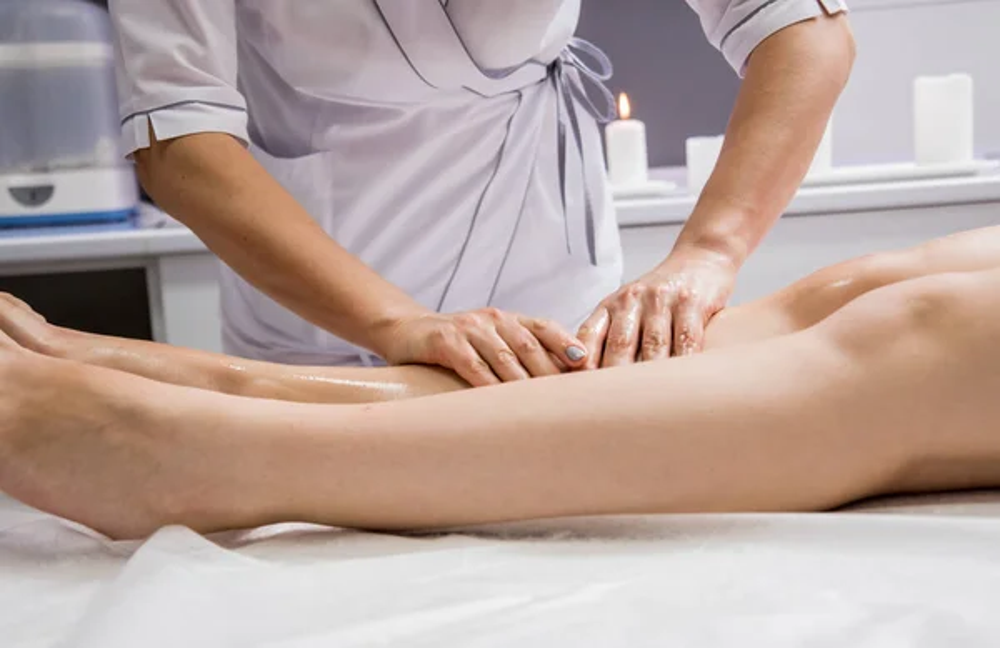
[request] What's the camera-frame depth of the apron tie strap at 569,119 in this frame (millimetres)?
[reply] From the lens, the apron tie strap at 569,119 is about 1455 mm away.
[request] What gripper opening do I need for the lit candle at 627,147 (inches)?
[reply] In reality, the lit candle at 627,147 is 1.7 in wide.
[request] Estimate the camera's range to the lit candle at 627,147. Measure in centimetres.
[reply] The range from the camera to the lit candle at 627,147 is 203.0 cm.
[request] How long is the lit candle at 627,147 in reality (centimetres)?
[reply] The longest visible dimension of the lit candle at 627,147 is 10.4 cm.
